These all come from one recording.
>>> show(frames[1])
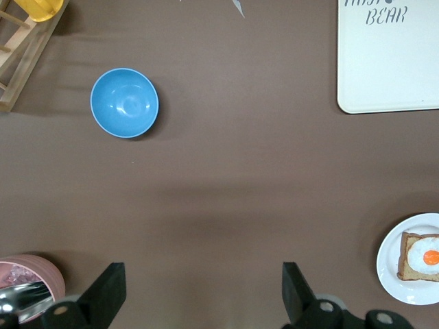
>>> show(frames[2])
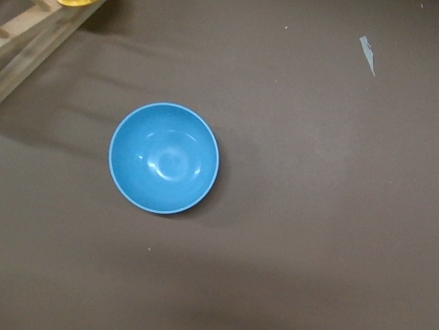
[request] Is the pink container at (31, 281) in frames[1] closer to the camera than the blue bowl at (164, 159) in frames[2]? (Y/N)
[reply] N
